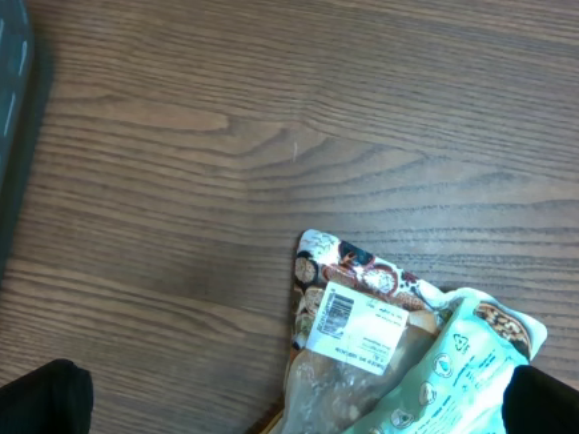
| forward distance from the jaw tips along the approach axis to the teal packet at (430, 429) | 0.084 meters |
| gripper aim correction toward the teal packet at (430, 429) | right 0.072 meters, down 0.116 meters |
